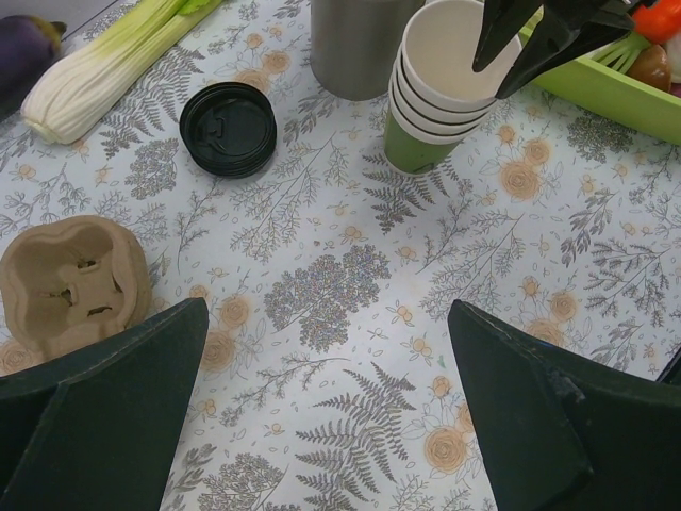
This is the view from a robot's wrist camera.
What's the z-distance of the leek at (79,89) from the camera? Measure in centimetres.
41.0cm
What's the z-distance of the black lid from the camera? Measure in centimetres.
41.9cm
What's the z-distance of the eggplant at (29,39) from the camera? Measure in centimetres.
41.0cm
What's the black lid's width? Measure in centimetres.
9.4cm
